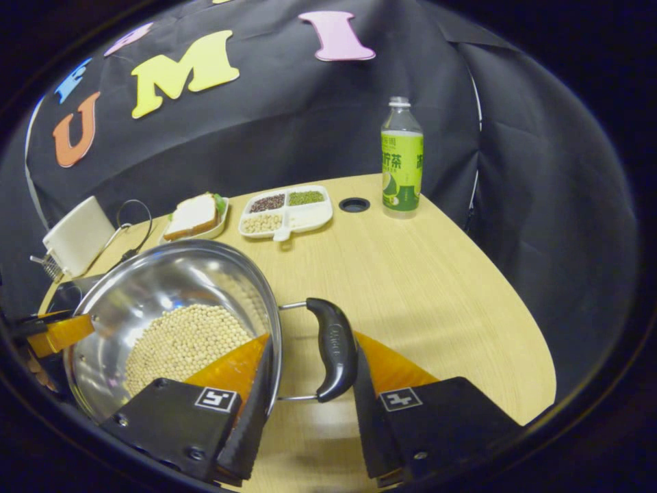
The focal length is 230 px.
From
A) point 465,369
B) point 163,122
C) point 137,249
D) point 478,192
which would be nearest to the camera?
point 465,369

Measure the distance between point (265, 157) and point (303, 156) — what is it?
0.357 feet

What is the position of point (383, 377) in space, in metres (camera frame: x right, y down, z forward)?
(0.027, 0.068, 0.083)

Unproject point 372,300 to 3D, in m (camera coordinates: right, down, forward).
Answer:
(0.046, 0.063, 0.217)

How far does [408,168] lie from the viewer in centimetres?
26.9

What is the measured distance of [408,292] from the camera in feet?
0.715

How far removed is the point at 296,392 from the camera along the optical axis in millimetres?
144

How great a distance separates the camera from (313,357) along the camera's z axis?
0.173m

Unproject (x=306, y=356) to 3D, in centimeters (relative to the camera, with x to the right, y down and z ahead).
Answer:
(-1.8, 11.1, 17.4)

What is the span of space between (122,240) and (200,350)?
20.59 inches

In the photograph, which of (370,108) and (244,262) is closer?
(244,262)

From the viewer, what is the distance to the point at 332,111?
0.500 m

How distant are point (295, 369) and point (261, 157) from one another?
0.590m

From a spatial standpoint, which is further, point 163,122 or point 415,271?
point 163,122

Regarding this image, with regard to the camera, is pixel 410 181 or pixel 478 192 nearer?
pixel 410 181

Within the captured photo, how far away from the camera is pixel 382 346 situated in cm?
11.7

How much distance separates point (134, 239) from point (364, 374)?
60.4 cm

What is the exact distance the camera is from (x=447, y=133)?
1.711 feet

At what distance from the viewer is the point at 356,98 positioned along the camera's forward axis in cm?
48.0

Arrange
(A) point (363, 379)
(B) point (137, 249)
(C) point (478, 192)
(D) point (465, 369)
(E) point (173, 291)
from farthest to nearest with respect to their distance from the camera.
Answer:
(C) point (478, 192)
(B) point (137, 249)
(E) point (173, 291)
(D) point (465, 369)
(A) point (363, 379)

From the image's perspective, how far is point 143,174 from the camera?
0.476 m

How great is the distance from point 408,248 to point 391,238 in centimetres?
3.1

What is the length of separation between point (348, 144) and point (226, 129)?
0.348 metres
